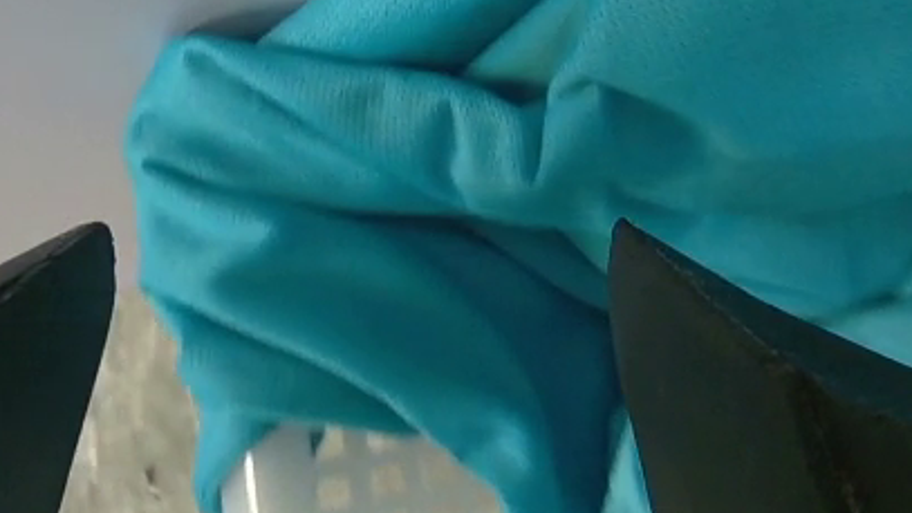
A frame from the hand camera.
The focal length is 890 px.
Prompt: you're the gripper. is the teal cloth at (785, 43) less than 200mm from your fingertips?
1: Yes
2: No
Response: 1

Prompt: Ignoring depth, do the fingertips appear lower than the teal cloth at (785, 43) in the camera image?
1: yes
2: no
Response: 1

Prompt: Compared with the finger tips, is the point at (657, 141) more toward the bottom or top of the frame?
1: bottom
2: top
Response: 2

